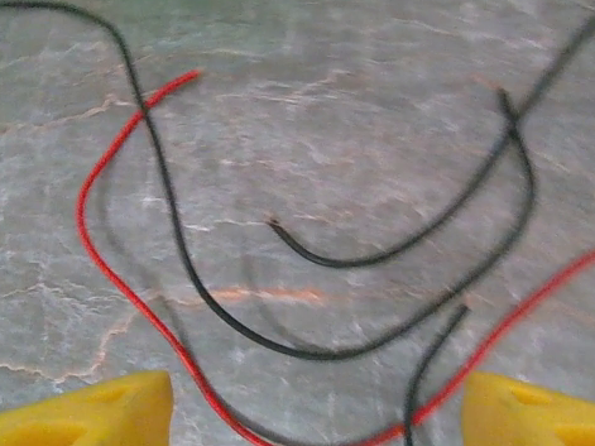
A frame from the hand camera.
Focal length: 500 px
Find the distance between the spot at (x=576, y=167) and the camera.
It's about 18.9 centimetres away.

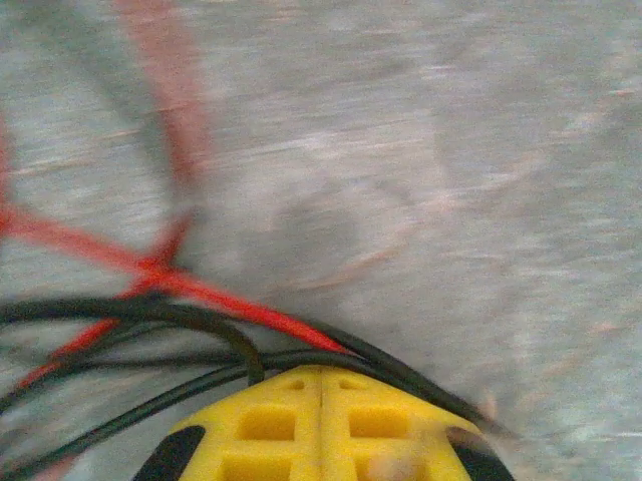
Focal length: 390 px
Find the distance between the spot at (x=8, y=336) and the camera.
It's about 9.1 centimetres away.

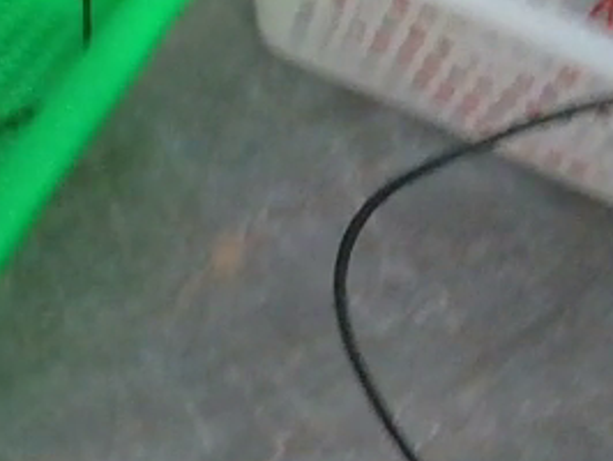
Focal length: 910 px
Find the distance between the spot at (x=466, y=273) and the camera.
It's about 36.6 centimetres away.

